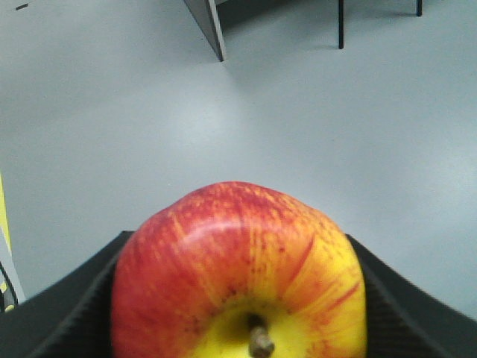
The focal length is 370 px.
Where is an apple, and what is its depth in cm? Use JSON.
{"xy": [238, 261], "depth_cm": 8.9}
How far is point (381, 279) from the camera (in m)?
0.098
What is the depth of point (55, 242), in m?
1.310
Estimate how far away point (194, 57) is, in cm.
160.6
